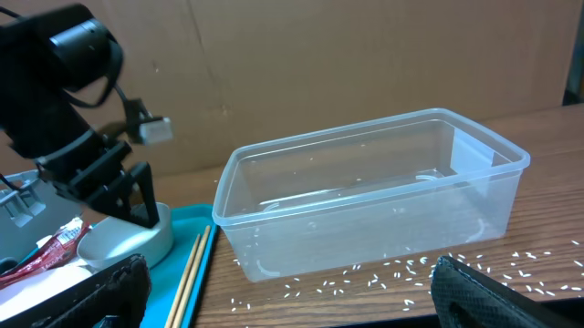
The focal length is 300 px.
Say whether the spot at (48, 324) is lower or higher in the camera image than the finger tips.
In the camera image, the spot at (48, 324) appears lower than the finger tips.
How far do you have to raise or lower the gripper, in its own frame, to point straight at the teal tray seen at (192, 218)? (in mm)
In the gripper's frame, the vertical correction needed to align with the teal tray seen at (192, 218) is 210 millimetres down.
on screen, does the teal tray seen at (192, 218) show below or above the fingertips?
In the picture, the teal tray seen at (192, 218) is above the fingertips.
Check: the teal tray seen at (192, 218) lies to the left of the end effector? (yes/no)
yes
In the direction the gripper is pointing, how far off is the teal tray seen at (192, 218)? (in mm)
The teal tray seen at (192, 218) is 326 millimetres ahead.
